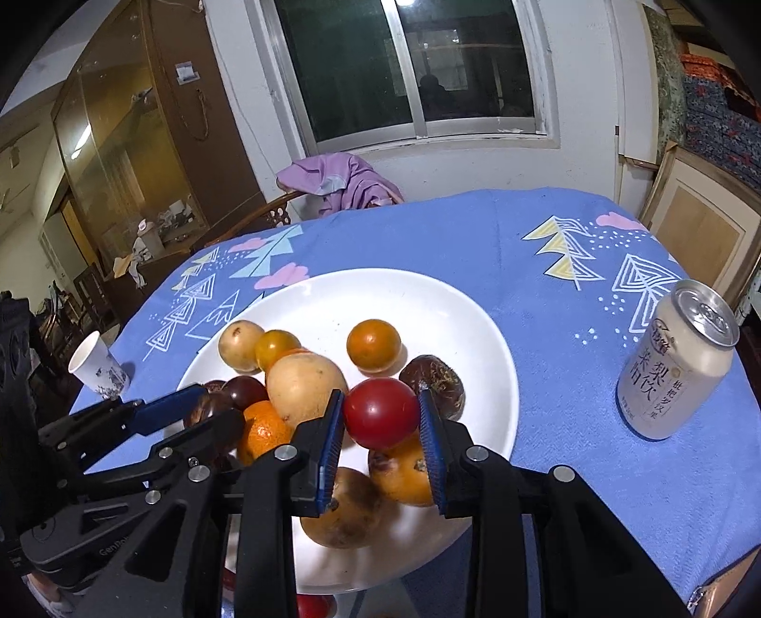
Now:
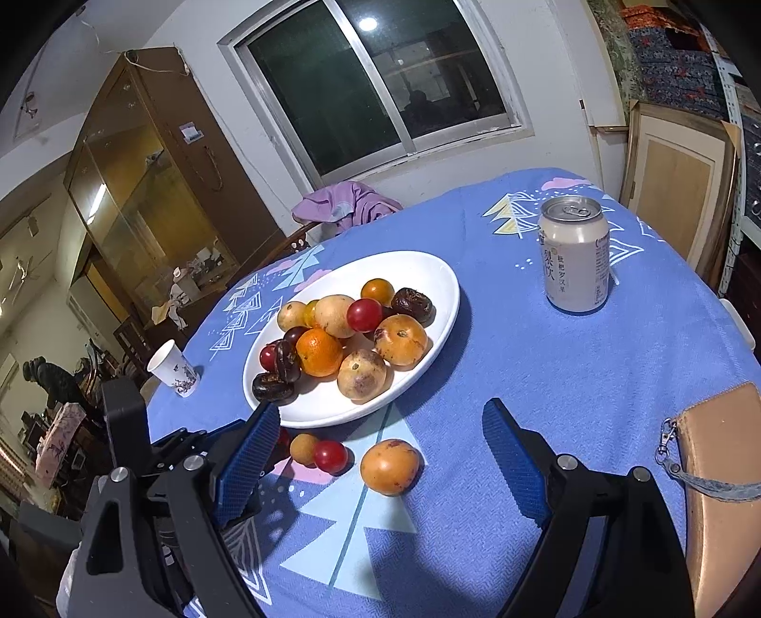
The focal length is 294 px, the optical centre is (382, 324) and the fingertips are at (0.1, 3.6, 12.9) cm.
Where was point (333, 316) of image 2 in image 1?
[300, 406]
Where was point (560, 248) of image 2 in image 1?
[686, 373]
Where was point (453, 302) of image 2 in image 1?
[509, 415]
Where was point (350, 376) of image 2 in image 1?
[324, 527]
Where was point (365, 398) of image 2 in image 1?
[344, 550]
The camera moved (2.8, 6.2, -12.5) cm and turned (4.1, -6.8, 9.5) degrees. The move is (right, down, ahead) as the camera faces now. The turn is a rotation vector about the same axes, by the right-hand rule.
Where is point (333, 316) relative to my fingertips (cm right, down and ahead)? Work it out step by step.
In image 1: (300, 406)
Lens distortion: small
Corrected for the turn = (300, 406) rotated by (-4.1, 6.8, -9.5) degrees = (351, 437)
Parallax in y = 437 - 316 = 121 px
Pixels from centre = 437 - 324 = 113 px
Depth = (focal length × move down - pixels from centre × move ahead) / parallax = (294 × 6.2 - 113 × (-12.5)) / 121 = (1822.8 - (-1412.5)) / 121 = 3235.3 / 121 = 26.7 cm
Right of the camera = (x - centre x) × depth / focal length = (333 - 382) × 26.7 / 294 = -4.5 cm
Down from the camera = (y - centre y) × depth / focal length = (316 - 324) × 26.7 / 294 = -0.7 cm
Offset = (right, down, depth) - fingertips = (-4.5, -0.7, 26.7) - (0.1, 3.6, 12.9) = (-4.6, -4.3, 13.8) cm
Would the fingertips close on that exact spot? no
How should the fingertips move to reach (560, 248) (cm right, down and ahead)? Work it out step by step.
In image 1: (686, 373)
Lens distortion: too large to triangulate
Estimated depth ≈ 18.9 cm
Right of the camera ≈ 13.5 cm
Down from the camera ≈ -5.8 cm
Offset = (right, down, depth) - fingertips = (13.5, -5.8, 18.9) - (0.1, 3.6, 12.9) = (13.4, -9.4, 6.0) cm
Would the fingertips close on that exact spot? no
